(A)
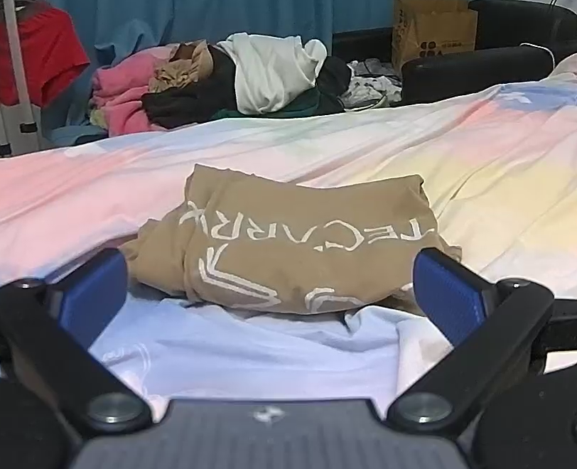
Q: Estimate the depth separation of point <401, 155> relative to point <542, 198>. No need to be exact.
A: 138 millimeters
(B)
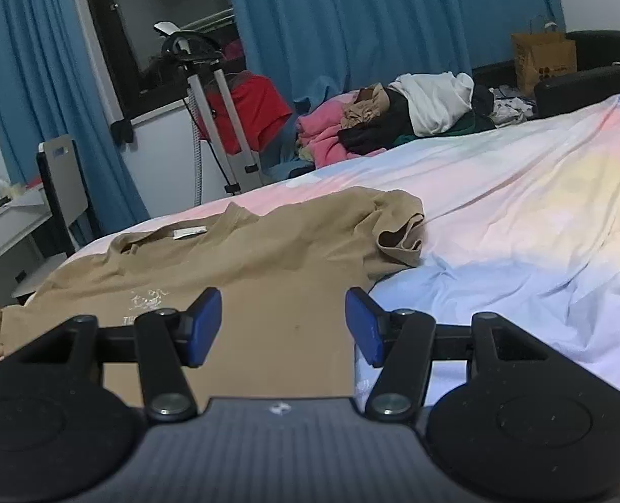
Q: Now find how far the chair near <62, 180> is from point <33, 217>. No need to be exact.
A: 304 millimeters
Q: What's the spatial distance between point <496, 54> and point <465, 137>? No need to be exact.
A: 1171 millimeters
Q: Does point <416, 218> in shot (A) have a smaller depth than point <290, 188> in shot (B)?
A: yes
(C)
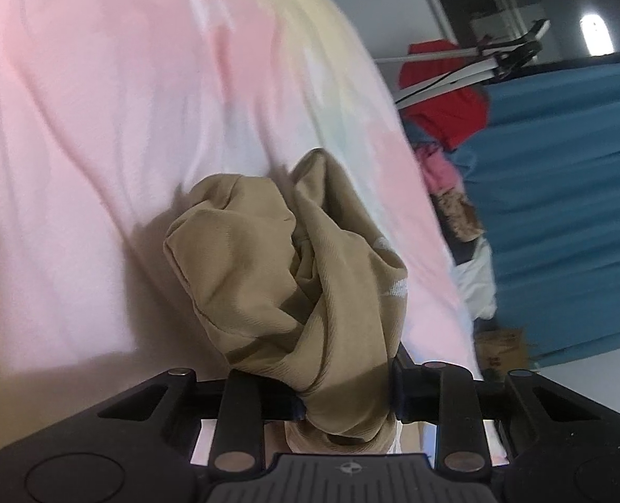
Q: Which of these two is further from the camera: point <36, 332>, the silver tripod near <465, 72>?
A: the silver tripod near <465, 72>
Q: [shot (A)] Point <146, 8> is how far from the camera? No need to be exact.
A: 1551 millimeters
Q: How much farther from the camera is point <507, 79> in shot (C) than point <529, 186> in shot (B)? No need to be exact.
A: 918 millimeters
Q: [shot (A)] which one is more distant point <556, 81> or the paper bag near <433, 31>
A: the paper bag near <433, 31>
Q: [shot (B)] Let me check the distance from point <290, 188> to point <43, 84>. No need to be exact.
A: 1643 millimeters
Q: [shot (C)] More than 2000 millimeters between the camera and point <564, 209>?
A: no
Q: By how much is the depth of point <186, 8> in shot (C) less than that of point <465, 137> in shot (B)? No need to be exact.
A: 445 millimeters
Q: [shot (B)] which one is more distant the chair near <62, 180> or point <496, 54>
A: point <496, 54>
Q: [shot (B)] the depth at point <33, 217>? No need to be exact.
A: 1313 millimeters
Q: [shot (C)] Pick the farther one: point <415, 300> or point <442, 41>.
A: point <442, 41>
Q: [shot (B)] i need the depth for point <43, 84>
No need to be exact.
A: 1378 millimeters
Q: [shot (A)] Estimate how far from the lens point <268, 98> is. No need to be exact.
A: 1276 millimeters
